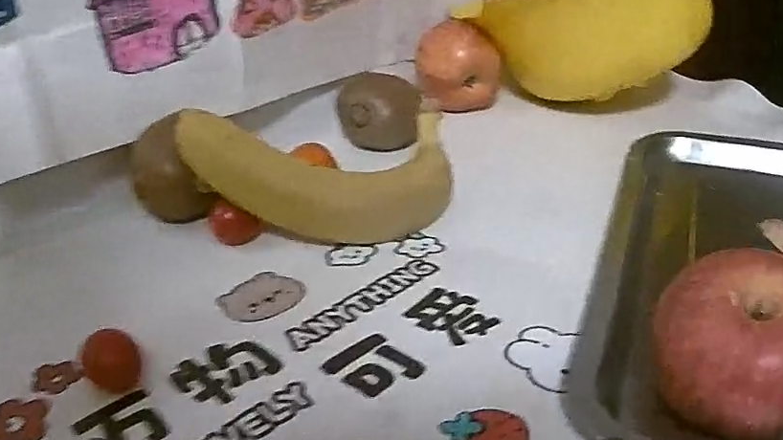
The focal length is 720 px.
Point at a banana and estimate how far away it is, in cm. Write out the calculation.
Position in the image: (318, 203)
Endpoints: (197, 176), (452, 177)
Span in pixels = √((452 - 197)² + (177 - 176)²) = 255 px
Physical span ≈ 13.1 cm
Depth = focal length × physical span / span in pixels = 720 × 13.1 / 255 = 37.0 cm
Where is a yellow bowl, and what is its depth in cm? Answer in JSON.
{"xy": [632, 9], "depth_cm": 42.6}
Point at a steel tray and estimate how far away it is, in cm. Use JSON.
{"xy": [695, 194], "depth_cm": 39.6}
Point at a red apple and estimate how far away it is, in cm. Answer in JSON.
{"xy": [743, 328], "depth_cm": 21.0}
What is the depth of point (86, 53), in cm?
35.7
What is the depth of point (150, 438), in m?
0.250
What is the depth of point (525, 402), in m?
0.260
